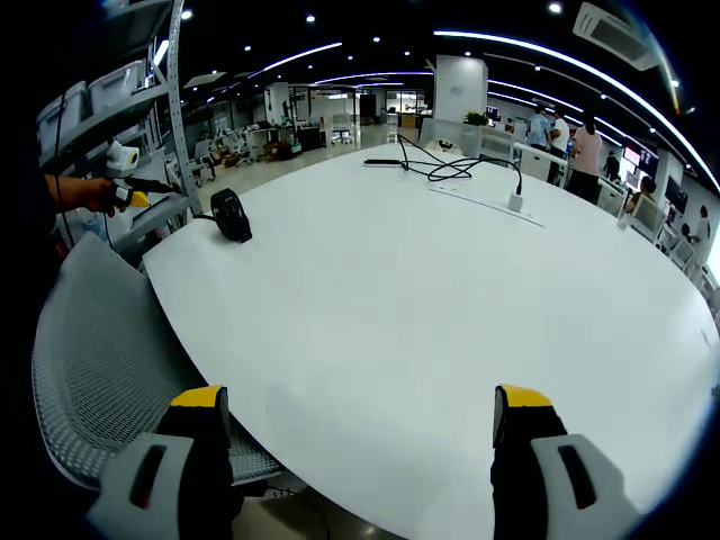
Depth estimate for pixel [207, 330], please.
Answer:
0.24 metres
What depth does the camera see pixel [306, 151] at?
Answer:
4.41 metres
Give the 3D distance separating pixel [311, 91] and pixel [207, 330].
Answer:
6.80 metres
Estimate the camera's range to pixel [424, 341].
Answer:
0.23 metres
